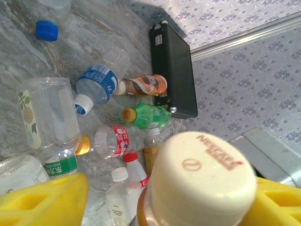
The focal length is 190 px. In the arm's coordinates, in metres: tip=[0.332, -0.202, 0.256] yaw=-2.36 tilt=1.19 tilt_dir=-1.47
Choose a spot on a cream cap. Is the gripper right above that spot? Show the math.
Cream cap: pixel (202, 179)
Where the gripper would land: (9, 182)
Error right in the image ≈ -0.031 m, after correcting for the viewing angle (in raw pixels, the point is right of the landing spot)
Error up in the image ≈ 0.001 m
Image right, in the arm's axes = (cos(yaw), sin(yaw)) = (cos(-2.36), sin(-2.36)) = (-0.710, -0.704)
Image up, in the arm's axes = (-sin(yaw), cos(yaw)) = (0.704, -0.710)
Move = error right × image right + error up × image up = -0.031 × (-0.710, -0.704) + 0.001 × (0.704, -0.710) = (0.023, 0.021) m
Target = tip + move = (0.332, -0.202) + (0.023, 0.021) = (0.355, -0.181) m
Distance to move = √(0.023² + 0.021²) = 0.031 m
Lined up (within 0.02 m)? 0.031 ≥ 0.02, so no
